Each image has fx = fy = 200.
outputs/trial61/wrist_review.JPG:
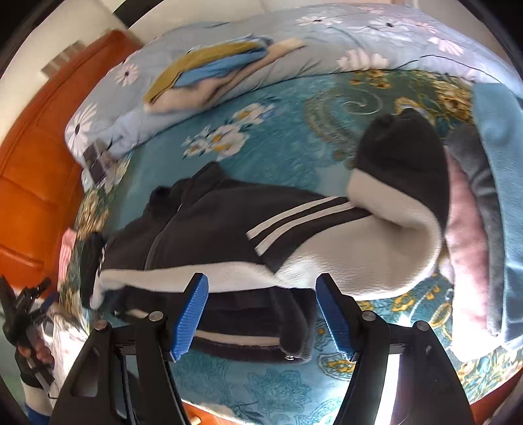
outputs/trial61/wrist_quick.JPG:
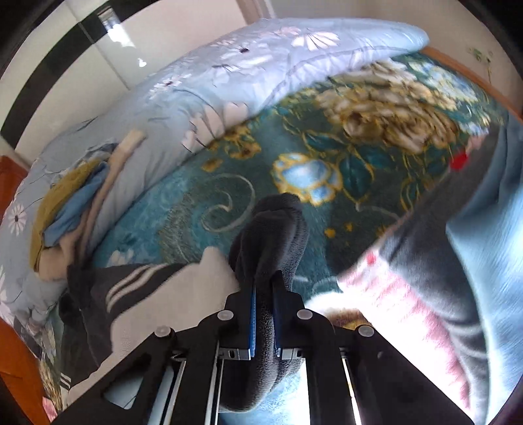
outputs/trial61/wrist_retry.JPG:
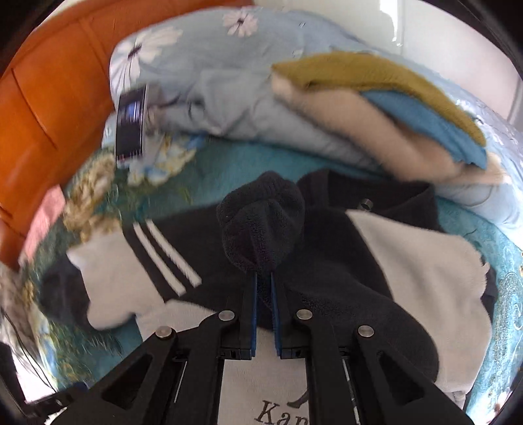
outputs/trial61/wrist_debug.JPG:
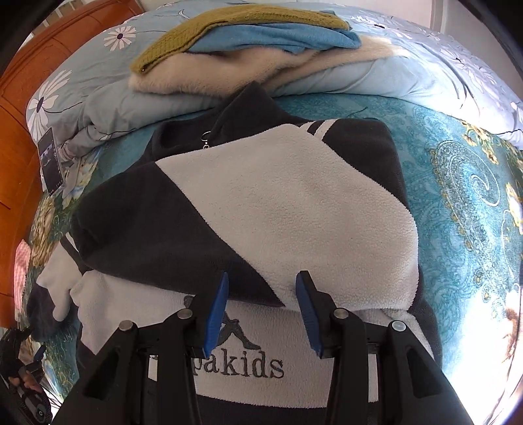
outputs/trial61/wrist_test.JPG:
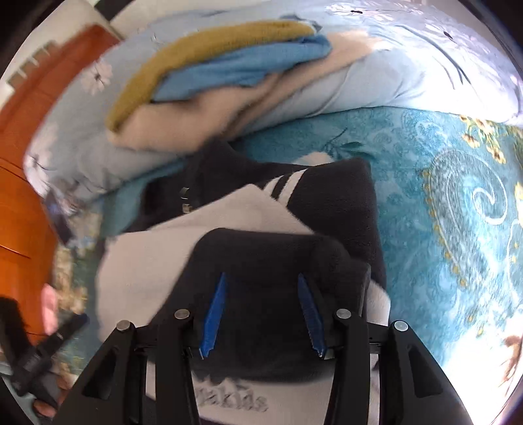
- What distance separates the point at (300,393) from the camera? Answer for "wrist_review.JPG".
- 16.8 cm.
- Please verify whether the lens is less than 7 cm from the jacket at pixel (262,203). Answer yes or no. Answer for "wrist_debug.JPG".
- No.
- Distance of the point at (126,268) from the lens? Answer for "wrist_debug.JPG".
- 15.4 cm.
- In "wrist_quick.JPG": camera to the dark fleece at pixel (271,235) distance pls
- 13.0 cm.
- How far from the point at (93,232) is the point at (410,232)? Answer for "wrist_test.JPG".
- 56.3 cm.
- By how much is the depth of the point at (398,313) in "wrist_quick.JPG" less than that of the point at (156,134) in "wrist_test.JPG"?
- 11.3 cm.
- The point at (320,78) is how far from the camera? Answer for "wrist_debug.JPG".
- 20.6 cm.
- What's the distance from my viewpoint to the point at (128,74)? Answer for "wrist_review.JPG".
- 54.6 cm.
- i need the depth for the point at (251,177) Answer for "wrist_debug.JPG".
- 16.6 cm.
